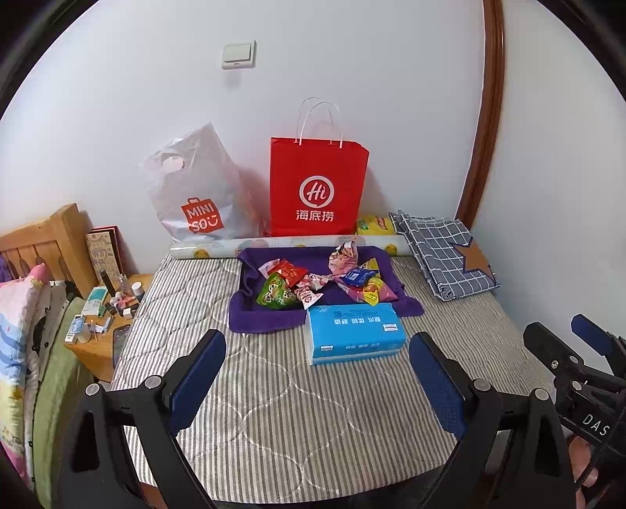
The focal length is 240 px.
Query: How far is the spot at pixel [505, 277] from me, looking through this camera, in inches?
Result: About 24.2 in.
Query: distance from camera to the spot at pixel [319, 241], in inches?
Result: About 23.4 in.
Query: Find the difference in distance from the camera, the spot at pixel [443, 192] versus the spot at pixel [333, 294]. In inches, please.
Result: About 9.4 in.
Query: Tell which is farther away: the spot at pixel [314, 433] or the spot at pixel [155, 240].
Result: The spot at pixel [155, 240].
